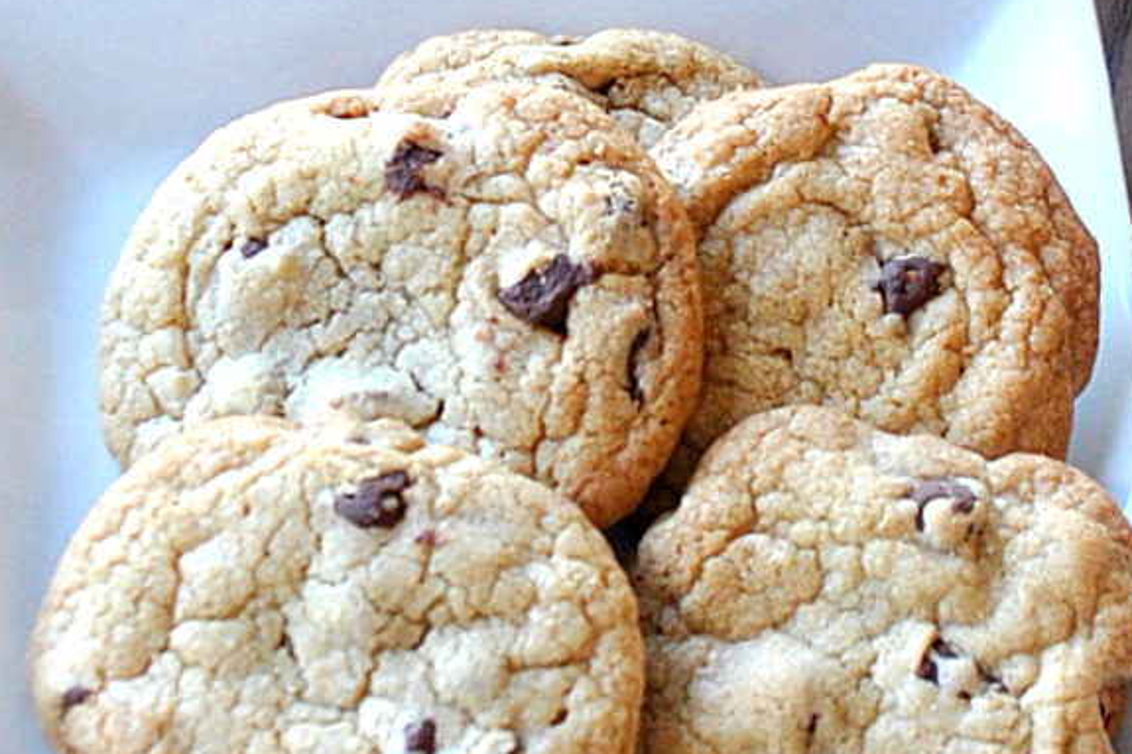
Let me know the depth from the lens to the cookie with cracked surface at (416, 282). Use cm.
42.9 cm
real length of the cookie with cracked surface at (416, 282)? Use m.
0.075 m
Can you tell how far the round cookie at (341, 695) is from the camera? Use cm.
40.2 cm
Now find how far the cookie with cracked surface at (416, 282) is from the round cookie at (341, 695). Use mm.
56 mm
